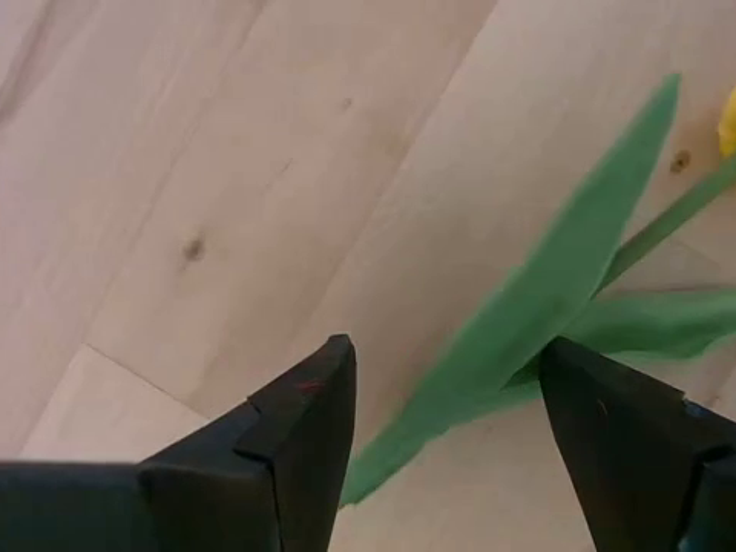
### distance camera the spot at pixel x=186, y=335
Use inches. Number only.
5.0

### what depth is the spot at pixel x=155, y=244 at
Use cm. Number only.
12.6

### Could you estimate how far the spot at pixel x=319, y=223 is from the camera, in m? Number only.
0.121

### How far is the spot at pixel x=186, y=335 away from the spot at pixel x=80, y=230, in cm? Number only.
3.7

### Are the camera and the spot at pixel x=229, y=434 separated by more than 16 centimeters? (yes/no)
No.

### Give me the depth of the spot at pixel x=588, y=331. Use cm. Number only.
10.8

